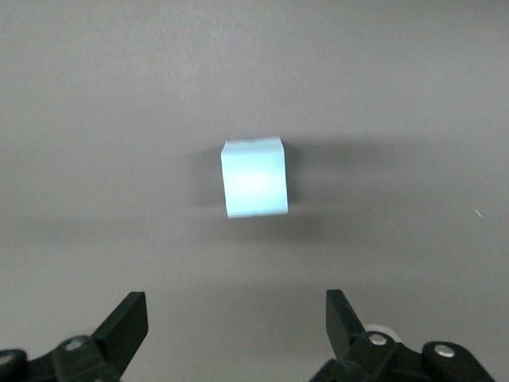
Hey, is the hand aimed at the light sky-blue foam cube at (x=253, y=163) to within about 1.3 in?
No
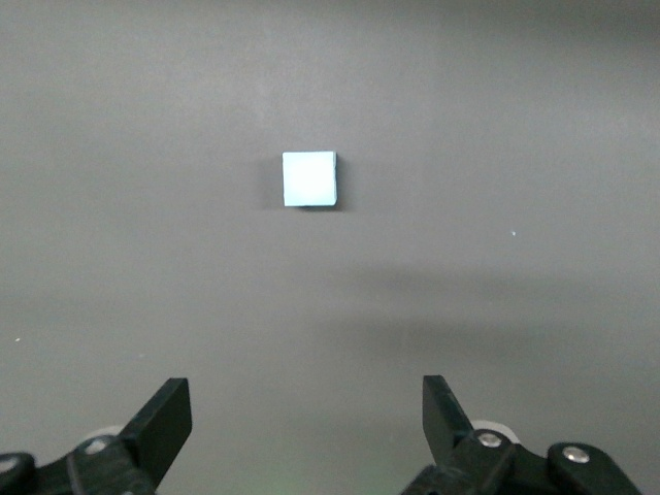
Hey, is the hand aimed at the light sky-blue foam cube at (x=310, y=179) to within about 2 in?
No
